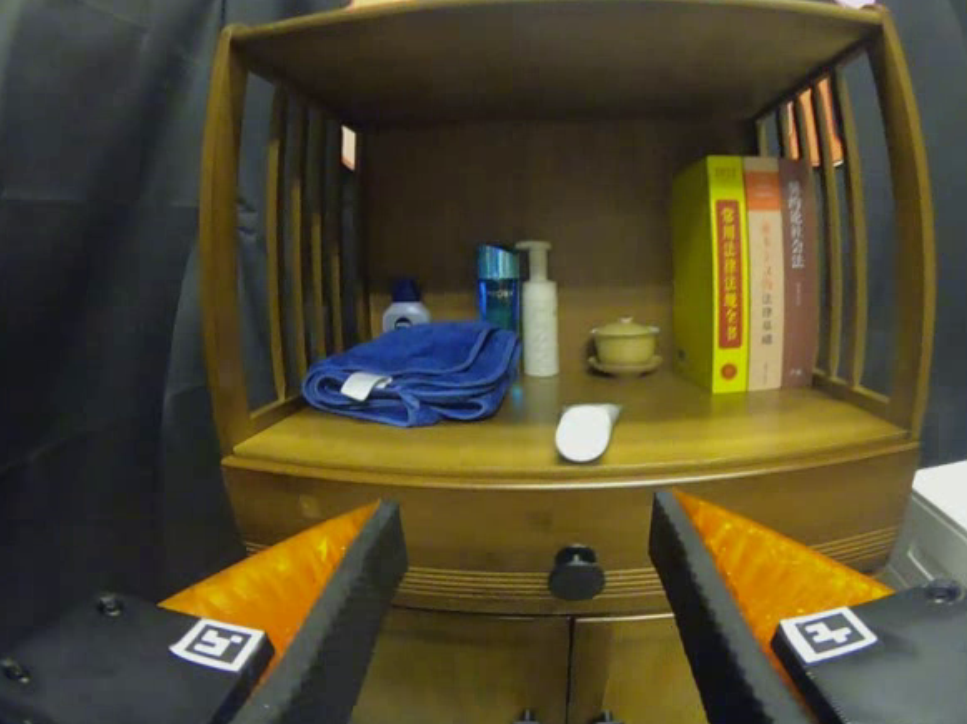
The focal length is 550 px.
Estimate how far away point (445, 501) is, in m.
0.36
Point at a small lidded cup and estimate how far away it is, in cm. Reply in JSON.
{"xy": [624, 343], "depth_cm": 65.1}
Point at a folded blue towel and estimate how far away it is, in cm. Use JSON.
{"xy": [415, 371], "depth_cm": 50.0}
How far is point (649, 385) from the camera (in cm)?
61.4
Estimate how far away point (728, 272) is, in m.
0.55
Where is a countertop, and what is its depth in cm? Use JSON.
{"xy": [713, 430], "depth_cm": 43.5}
